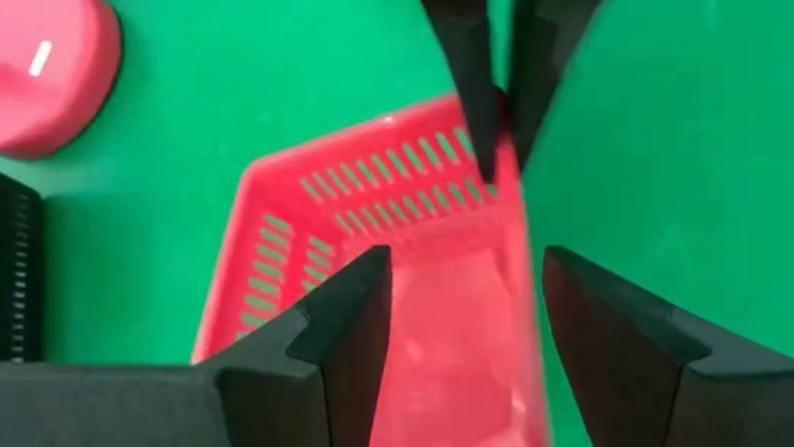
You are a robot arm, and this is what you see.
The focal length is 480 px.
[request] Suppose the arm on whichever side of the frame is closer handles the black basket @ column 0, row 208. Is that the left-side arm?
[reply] Yes.
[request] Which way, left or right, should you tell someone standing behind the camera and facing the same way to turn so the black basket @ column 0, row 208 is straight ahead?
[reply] Left.
